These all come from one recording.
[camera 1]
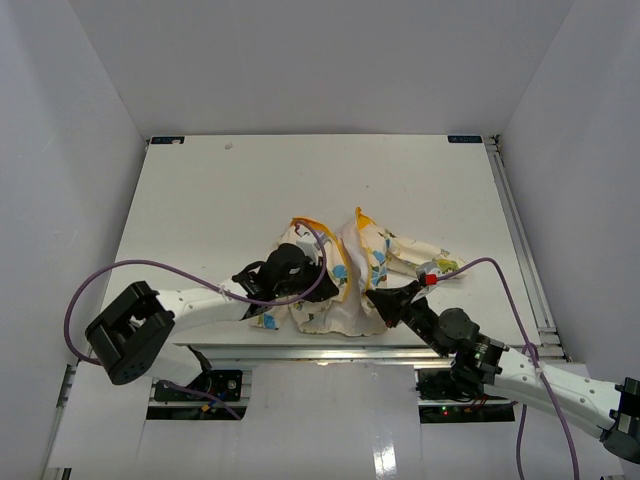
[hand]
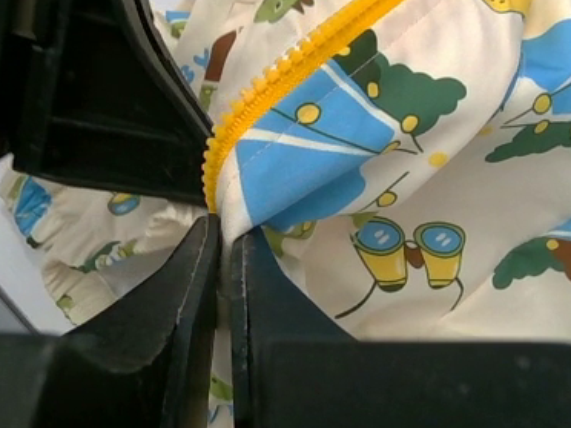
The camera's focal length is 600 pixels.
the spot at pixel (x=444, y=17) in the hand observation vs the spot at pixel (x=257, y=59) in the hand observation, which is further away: The spot at pixel (x=257, y=59) in the hand observation.
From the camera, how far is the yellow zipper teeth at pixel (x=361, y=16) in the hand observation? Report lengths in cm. 13.4 centimetres.
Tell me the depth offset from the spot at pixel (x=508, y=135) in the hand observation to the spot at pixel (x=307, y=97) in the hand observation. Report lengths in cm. -4.3 centimetres.
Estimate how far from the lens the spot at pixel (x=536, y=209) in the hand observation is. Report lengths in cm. 18.8 centimetres.
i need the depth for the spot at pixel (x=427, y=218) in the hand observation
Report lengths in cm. 18.8 centimetres.
